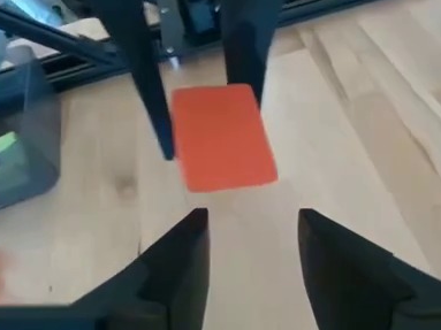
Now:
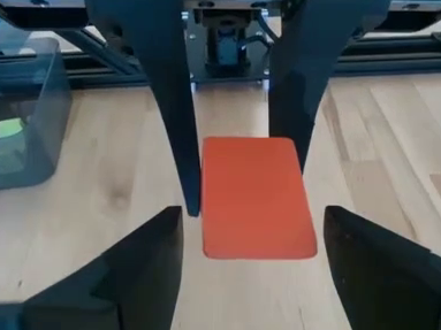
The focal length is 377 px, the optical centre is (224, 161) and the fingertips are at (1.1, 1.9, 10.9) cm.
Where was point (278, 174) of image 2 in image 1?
[238, 114]
